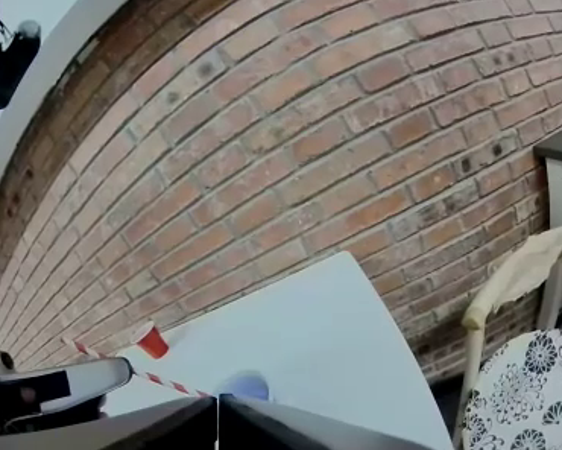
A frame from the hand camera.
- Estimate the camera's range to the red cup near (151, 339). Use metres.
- 0.432 m.
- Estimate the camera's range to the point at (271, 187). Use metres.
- 0.496 m.
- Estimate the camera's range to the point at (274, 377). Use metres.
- 0.279 m.
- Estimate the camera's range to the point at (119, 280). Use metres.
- 0.534 m.
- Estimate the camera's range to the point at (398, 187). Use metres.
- 0.509 m.
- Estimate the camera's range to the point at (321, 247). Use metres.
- 0.534 m.
